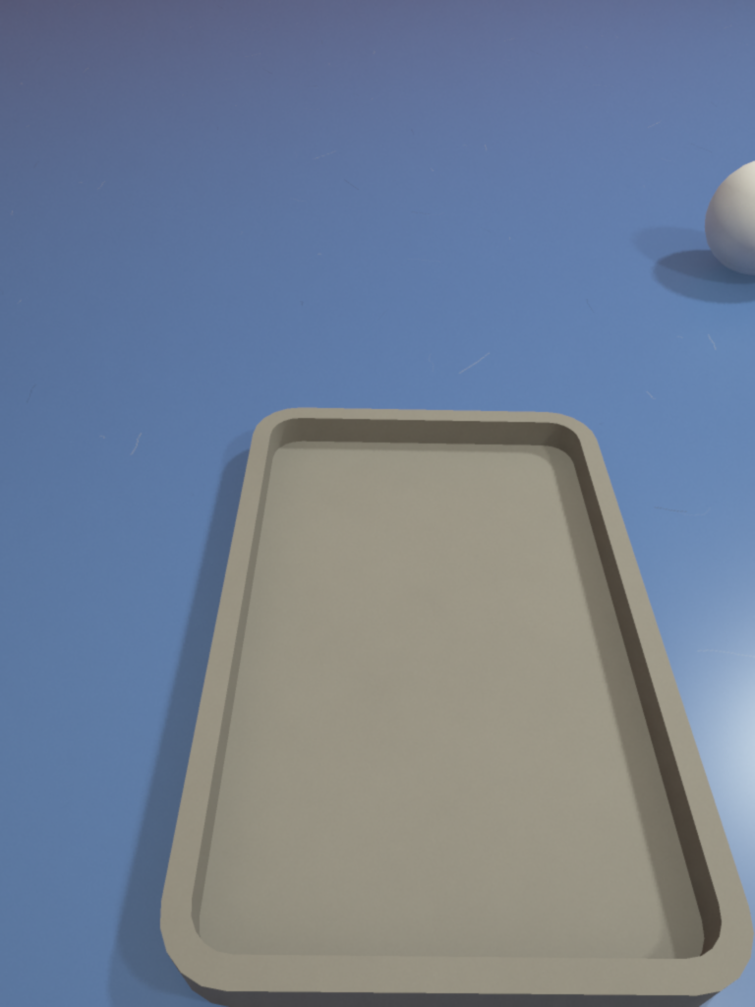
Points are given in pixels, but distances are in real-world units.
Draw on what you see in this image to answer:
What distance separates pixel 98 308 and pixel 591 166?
0.344m

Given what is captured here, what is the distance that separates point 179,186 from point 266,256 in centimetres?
11.3

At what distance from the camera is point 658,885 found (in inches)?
6.77

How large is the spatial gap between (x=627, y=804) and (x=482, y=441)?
0.142 metres

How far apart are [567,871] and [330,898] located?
0.183 ft

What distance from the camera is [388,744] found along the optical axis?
19.6 centimetres

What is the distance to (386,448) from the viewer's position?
0.282m

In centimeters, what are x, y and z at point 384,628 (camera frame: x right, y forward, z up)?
(0.2, 22.2, -3.8)

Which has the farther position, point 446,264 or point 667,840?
point 446,264

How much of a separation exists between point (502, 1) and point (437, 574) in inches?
35.43

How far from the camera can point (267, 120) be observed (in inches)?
21.96

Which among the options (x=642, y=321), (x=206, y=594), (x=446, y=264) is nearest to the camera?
(x=206, y=594)

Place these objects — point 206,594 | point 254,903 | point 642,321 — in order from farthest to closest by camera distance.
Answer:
point 642,321 > point 206,594 > point 254,903

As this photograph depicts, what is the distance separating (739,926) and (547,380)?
220 millimetres

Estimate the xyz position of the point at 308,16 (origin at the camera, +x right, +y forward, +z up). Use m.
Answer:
(-0.076, 0.803, 0.531)

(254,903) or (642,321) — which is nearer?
(254,903)

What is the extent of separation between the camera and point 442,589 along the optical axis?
0.234 m

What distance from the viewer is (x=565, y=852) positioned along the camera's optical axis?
17.7 centimetres

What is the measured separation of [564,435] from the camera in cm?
27.9

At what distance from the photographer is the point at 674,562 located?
0.814 ft

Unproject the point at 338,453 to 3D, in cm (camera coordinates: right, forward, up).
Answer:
(-1.5, 28.0, 1.9)

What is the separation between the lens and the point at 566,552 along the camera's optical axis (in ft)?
0.808

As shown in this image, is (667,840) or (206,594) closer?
(667,840)
